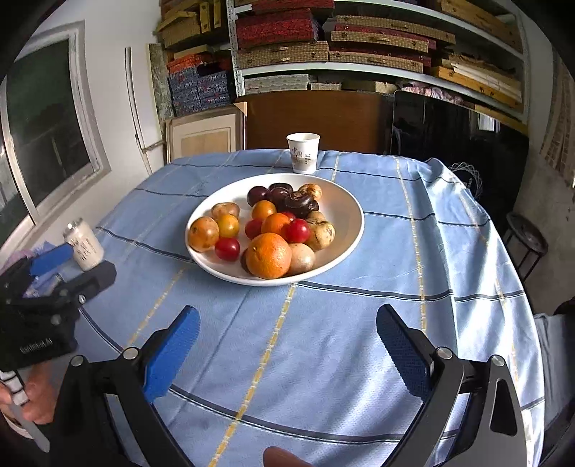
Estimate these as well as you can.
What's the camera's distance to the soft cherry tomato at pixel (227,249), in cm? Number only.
27.0

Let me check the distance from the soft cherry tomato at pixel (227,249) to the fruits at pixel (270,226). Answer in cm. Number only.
6.0

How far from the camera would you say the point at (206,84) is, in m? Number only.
1.168

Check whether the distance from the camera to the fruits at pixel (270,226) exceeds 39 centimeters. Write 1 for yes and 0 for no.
0

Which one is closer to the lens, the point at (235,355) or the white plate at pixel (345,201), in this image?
point at (235,355)

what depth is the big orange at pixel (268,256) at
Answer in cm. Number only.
21.0

